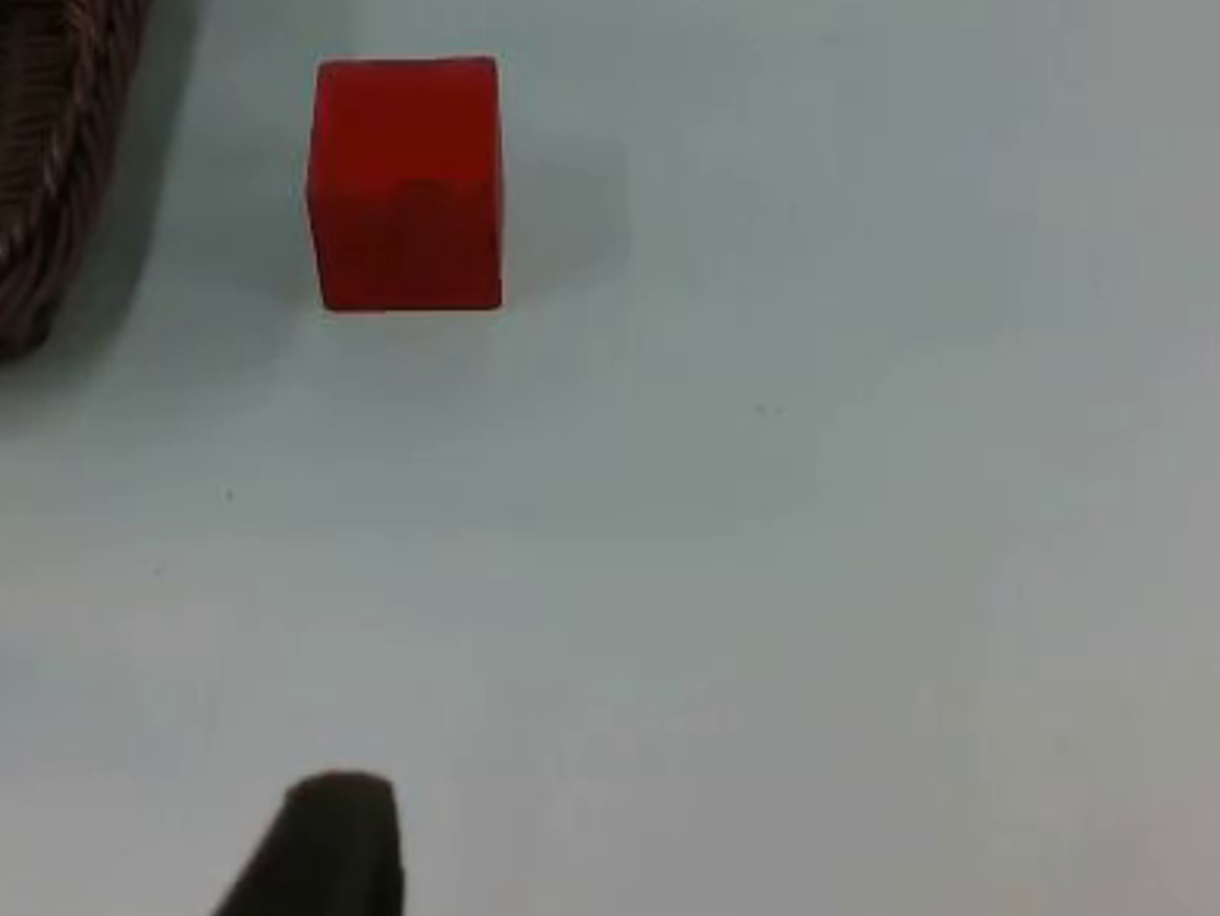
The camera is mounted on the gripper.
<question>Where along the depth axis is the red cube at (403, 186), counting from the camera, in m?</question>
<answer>0.48 m</answer>
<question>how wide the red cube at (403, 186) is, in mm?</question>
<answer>50 mm</answer>
